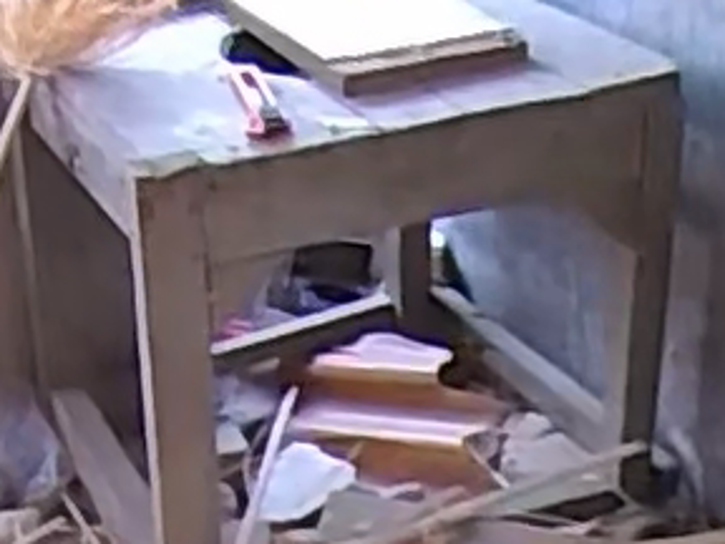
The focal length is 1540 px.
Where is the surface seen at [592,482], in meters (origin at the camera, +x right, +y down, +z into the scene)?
(0.198, 0.182, 1.360)

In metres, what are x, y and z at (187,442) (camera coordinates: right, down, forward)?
(-0.141, 0.138, 1.240)

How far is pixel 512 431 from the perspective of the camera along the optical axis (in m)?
1.596

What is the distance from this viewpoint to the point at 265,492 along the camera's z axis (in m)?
1.560

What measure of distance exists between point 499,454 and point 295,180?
529mm

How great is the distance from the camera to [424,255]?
1798mm

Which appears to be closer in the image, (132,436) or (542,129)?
(542,129)

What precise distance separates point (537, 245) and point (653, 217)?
346 mm

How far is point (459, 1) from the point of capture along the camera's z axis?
4.762 ft

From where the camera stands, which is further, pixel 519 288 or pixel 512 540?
pixel 519 288

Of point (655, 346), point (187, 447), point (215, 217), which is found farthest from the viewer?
point (655, 346)

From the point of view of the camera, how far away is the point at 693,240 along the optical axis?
136.2 cm

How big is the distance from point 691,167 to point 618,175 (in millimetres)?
88

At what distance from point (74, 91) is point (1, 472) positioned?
1.488ft

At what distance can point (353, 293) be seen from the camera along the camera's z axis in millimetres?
1831

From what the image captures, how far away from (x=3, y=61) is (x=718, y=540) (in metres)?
0.749

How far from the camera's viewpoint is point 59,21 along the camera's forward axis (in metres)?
1.369

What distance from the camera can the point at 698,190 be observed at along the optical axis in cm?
132.9

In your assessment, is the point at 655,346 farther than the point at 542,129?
Yes

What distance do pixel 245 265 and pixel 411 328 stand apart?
2.077 ft

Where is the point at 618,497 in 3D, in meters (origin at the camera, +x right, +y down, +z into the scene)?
(0.222, 0.197, 1.376)

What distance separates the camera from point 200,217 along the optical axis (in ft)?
3.677

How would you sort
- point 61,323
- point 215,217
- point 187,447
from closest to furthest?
point 215,217
point 187,447
point 61,323
